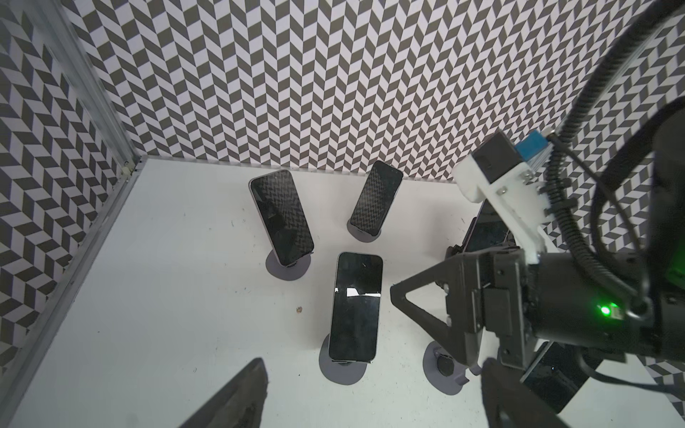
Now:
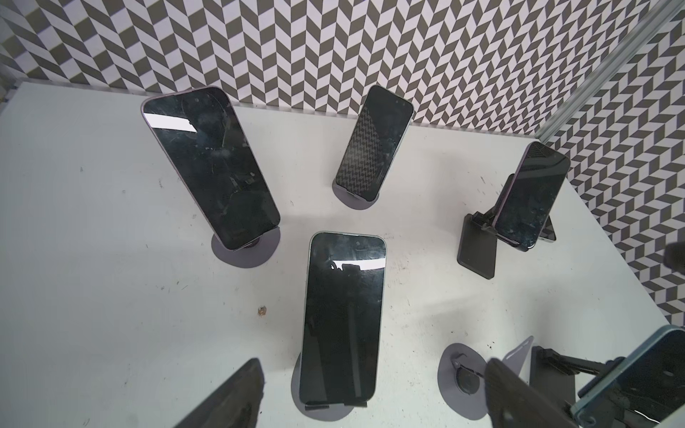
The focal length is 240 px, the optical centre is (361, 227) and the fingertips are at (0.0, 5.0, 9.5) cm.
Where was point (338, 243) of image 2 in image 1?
[353, 261]
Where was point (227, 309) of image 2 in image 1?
[276, 307]
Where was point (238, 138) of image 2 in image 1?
[294, 197]
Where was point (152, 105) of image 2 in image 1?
[255, 182]
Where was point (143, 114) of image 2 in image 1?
[250, 187]
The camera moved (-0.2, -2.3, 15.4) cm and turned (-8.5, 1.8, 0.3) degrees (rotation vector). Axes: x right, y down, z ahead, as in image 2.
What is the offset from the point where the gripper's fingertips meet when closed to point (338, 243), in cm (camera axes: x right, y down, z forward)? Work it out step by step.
In image 1: (353, 261)
Lens distortion: small, but non-square pixels can throw off triangulation
Depth by eye ≈ 22.5 cm
Right of the camera = (x - centre x) · depth / focal length = (338 - 361) · 22.5 / 240 = -2.2 cm
Down from the camera = (y - centre y) · depth / focal length = (243 - 227) · 22.5 / 240 = 1.5 cm
Offset = (right, down, depth) - fingertips = (-2.2, 1.5, 22.5) - (0.0, 5.0, 9.5) = (-2.2, -3.5, 13.0) cm
Between the fingers? no
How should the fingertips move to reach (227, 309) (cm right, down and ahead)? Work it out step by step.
In image 1: (276, 307)
Lens distortion: small
With the camera's turn undone = (276, 307) rotated by (8.5, -1.8, -0.3) degrees = (271, 270)
Parallax in x = 271 - 227 = 44 px
Pixels from centre = 271 - 361 = -90 px
Depth = (focal length · move right - pixels from centre · move ahead) / parallax = (240 · (-0.2) - (-90) · 15.4) / 44 = (-48 - (-1386)) / 44 = 1338 / 44 = 30.4 cm
Right of the camera ≈ -17.1 cm
Down from the camera ≈ 9.8 cm
Offset = (right, down, depth) - fingertips = (-17.1, 9.8, 30.4) - (0.0, 5.0, 9.5) = (-17.1, 4.8, 20.9) cm
Between the fingers? no
